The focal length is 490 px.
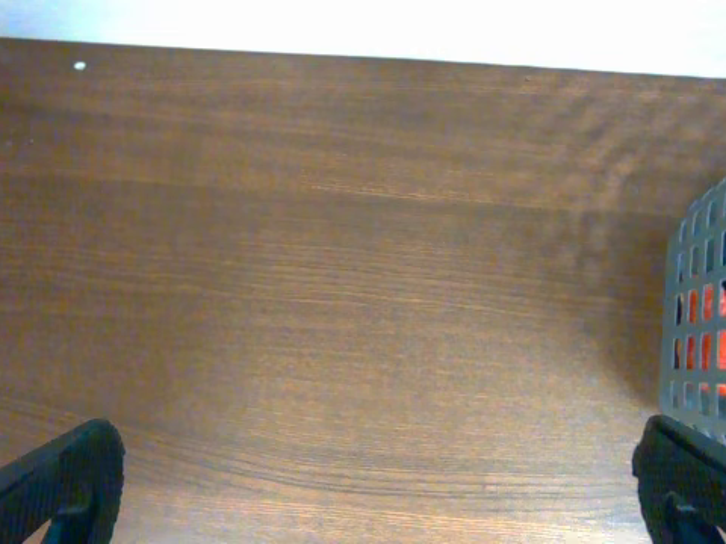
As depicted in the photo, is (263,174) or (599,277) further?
(263,174)

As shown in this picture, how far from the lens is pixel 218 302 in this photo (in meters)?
0.465

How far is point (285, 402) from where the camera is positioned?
442 millimetres

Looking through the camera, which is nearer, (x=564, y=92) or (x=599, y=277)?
(x=599, y=277)

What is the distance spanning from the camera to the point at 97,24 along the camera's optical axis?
50.0 centimetres

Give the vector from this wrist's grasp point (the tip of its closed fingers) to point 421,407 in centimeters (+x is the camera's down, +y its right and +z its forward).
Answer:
(8.5, 4.6, 33.6)

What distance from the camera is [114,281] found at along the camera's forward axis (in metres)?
0.477

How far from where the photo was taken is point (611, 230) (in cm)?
44.6

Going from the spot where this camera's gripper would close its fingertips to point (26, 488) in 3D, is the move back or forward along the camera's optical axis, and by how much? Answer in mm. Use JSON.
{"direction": "back", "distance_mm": 22}

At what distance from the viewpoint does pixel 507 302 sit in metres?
0.441

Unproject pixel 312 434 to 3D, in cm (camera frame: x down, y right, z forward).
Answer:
(14.3, -4.4, 43.4)

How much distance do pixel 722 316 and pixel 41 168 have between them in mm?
611

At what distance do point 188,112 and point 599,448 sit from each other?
50.2 centimetres

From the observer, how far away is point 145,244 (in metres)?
0.482

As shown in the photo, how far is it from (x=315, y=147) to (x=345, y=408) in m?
0.250

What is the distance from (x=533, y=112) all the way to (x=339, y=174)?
0.201 meters

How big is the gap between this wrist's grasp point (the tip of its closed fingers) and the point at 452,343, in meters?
0.353

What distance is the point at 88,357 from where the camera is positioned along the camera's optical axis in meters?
0.465

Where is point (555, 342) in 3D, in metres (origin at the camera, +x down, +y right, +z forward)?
(0.063, 0.174, 0.431)

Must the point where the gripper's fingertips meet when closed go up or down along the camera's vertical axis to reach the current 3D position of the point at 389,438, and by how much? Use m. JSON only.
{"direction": "down", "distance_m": 0.112}

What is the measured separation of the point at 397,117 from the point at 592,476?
0.377m

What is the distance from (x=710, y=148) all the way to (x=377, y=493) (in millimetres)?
451

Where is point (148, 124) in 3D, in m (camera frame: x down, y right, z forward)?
(-0.148, -0.213, 0.507)

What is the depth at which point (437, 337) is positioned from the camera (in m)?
0.441

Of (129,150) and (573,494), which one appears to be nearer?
(573,494)

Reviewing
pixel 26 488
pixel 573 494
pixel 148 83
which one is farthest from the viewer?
pixel 148 83

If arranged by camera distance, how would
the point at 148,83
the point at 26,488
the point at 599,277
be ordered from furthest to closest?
the point at 148,83
the point at 599,277
the point at 26,488
